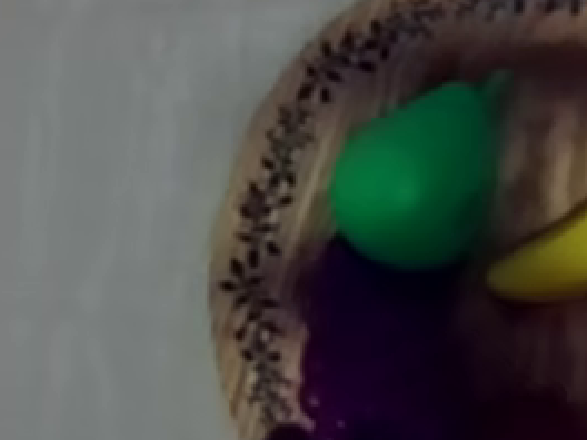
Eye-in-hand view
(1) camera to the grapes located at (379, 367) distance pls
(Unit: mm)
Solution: That's 335 millimetres.
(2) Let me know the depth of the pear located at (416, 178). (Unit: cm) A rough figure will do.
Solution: It's roughly 33 centimetres from the lens.
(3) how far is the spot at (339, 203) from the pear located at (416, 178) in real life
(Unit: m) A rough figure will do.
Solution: Just about 0.03 metres.
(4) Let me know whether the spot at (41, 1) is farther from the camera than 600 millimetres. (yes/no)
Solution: No.
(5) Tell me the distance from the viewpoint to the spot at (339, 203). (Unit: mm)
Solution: Approximately 347 millimetres.
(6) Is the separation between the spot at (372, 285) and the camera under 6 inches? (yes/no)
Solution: No.
